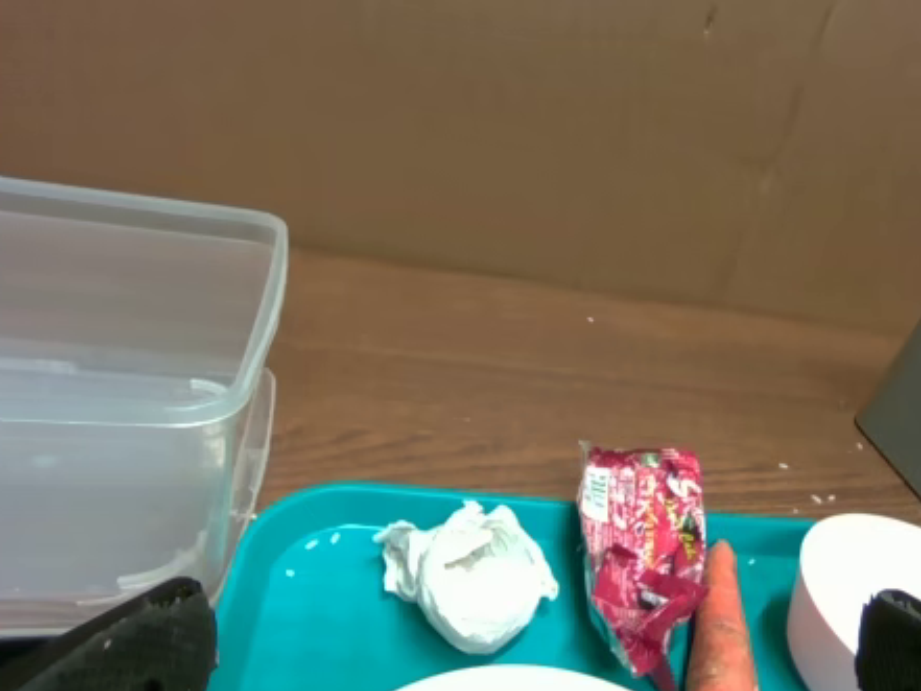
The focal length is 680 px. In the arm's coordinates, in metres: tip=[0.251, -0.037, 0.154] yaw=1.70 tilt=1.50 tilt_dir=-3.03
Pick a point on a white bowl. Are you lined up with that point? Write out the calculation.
White bowl: at (867, 554)
Where the gripper would land if lowered vertically: below the image
Error right in the image ≈ 0.201 m
Error up in the image ≈ 0.183 m
Image right, in the arm's axes = (cos(yaw), sin(yaw)) = (cos(1.70), sin(1.70)) = (-0.129, 0.992)
Image up, in the arm's axes = (-sin(yaw), cos(yaw)) = (-0.992, -0.129)
Move = error right × image right + error up × image up = 0.201 × (-0.129, 0.992) + 0.183 × (-0.992, -0.129) = (-0.207, 0.176) m
New position = tip + move = (0.251, -0.037) + (-0.207, 0.176) = (0.044, 0.139) m
Distance to move = √((-0.207)² + 0.176²) = 0.272 m
Lined up (within 0.02 m)? 0.272 ≥ 0.02, so no
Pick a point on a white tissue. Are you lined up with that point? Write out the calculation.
White tissue: at (464, 566)
Where the gripper would land if lowered vertically: below the image
Error right in the image ≈ 0.002 m
Error up in the image ≈ 0.139 m
Image right, in the arm's axes = (cos(yaw), sin(yaw)) = (cos(1.70), sin(1.70)) = (-0.129, 0.992)
Image up, in the arm's axes = (-sin(yaw), cos(yaw)) = (-0.992, -0.129)
Move = error right × image right + error up × image up = 0.002 × (-0.129, 0.992) + 0.139 × (-0.992, -0.129) = (-0.138, -0.016) m
New position = tip + move = (0.251, -0.037) + (-0.138, -0.016) = (0.113, -0.053) m
Distance to move = √((-0.138)² + (-0.016)²) = 0.139 m
Lined up (within 0.02 m)? 0.139 ≥ 0.02, so no
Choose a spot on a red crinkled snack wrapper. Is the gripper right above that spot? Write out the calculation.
Red crinkled snack wrapper: at (642, 493)
Where the gripper would land if lowered vertically: below the image
Error right in the image ≈ 0.087 m
Error up in the image ≈ 0.204 m
Image right, in the arm's axes = (cos(yaw), sin(yaw)) = (cos(1.70), sin(1.70)) = (-0.129, 0.992)
Image up, in the arm's axes = (-sin(yaw), cos(yaw)) = (-0.992, -0.129)
Move = error right × image right + error up × image up = 0.087 × (-0.129, 0.992) + 0.204 × (-0.992, -0.129) = (-0.214, 0.060) m
New position = tip + move = (0.251, -0.037) + (-0.214, 0.060) = (0.037, 0.023) m
Distance to move = √((-0.214)² + 0.060²) = 0.222 m
Lined up (within 0.02 m)? 0.222 ≥ 0.02, so no
